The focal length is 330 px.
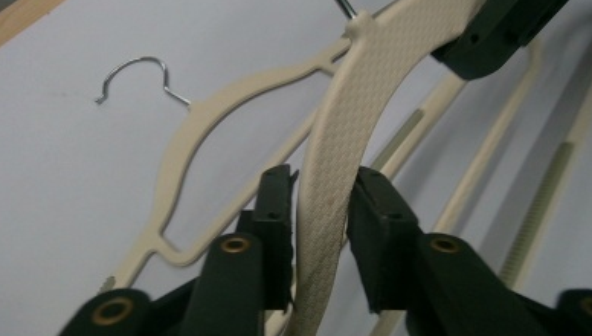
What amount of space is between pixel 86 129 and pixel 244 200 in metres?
0.127

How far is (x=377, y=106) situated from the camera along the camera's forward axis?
0.285 feet

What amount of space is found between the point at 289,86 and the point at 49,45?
208 mm

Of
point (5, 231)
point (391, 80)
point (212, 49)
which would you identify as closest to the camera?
point (391, 80)

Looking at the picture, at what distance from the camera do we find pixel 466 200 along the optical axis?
0.552 feet

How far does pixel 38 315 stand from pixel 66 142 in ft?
0.352

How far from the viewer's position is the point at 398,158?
18.2cm

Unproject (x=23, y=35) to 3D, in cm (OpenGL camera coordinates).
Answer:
(-23.1, 11.2, -27.3)

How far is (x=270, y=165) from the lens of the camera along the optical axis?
189 millimetres

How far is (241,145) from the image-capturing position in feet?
0.649

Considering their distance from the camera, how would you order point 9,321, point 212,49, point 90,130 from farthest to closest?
point 212,49 > point 90,130 > point 9,321

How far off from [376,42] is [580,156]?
15.8 centimetres

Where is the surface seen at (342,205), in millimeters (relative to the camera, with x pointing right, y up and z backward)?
(12, -10, -89)

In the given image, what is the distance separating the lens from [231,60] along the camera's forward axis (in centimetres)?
23.4

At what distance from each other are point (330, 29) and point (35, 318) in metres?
0.246

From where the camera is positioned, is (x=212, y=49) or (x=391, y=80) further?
(x=212, y=49)

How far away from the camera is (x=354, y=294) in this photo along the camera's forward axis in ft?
0.500

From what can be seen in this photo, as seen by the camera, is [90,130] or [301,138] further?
[90,130]

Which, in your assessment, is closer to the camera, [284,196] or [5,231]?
[284,196]

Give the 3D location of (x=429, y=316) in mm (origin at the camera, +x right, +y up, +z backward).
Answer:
(26, -29, -65)

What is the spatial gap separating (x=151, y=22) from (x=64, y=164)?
0.133 metres

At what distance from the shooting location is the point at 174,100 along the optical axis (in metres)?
0.221

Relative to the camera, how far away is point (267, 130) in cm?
20.1
